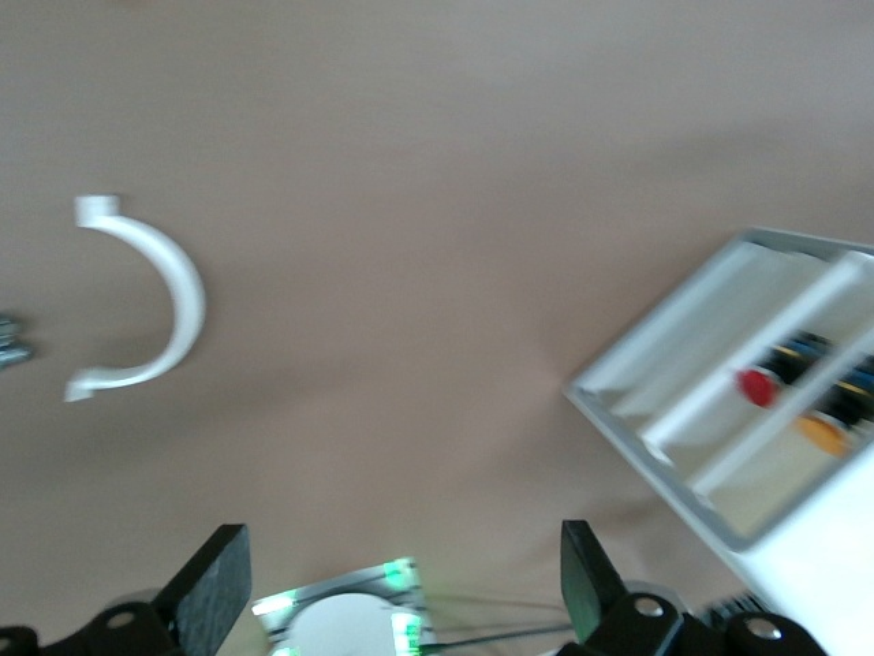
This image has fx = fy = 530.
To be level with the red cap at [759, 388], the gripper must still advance 29 cm.
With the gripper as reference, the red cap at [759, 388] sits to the right.
